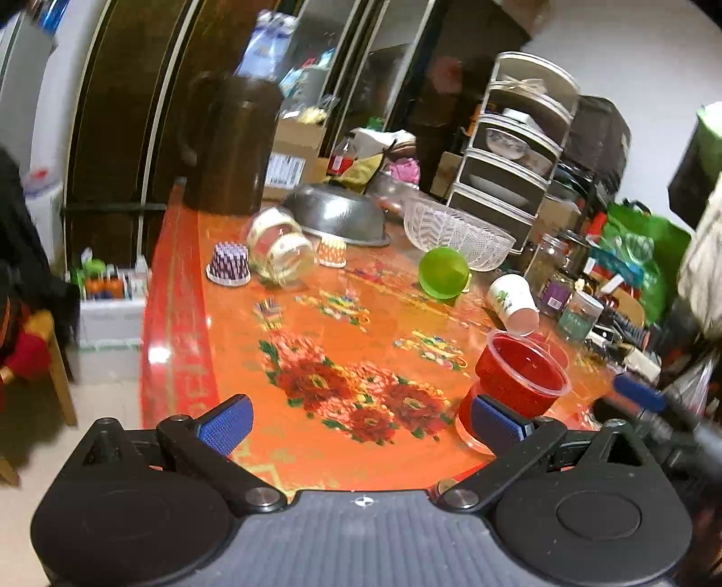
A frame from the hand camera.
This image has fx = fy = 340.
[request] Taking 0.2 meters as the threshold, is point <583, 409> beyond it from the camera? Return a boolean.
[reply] true
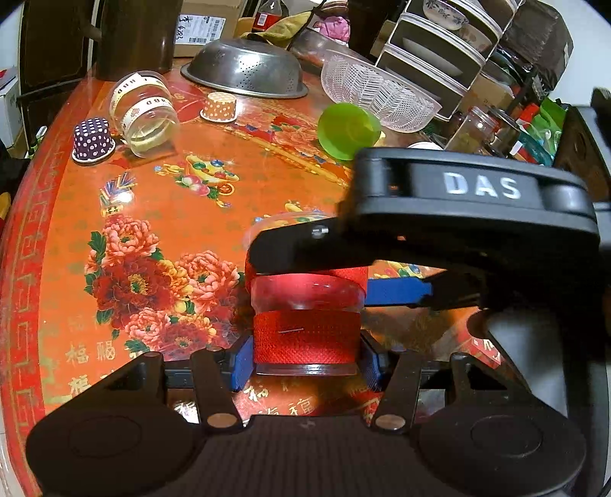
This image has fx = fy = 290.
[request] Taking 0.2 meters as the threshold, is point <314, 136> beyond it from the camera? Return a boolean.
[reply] true
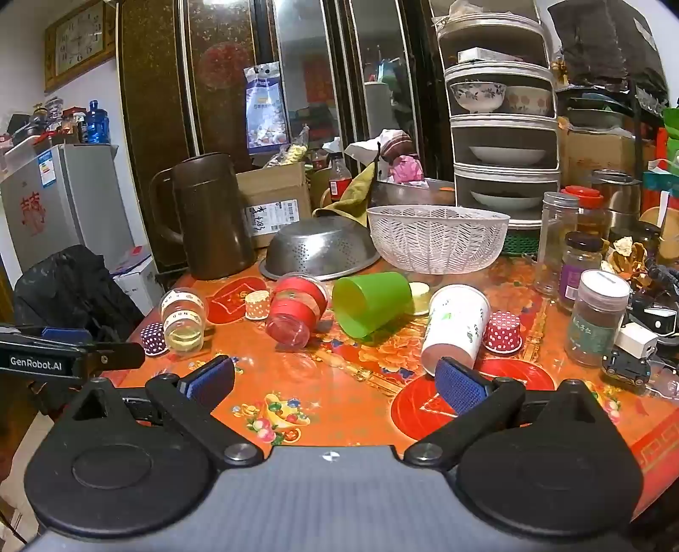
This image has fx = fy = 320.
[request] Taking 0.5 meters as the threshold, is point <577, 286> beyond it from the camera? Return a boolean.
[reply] false
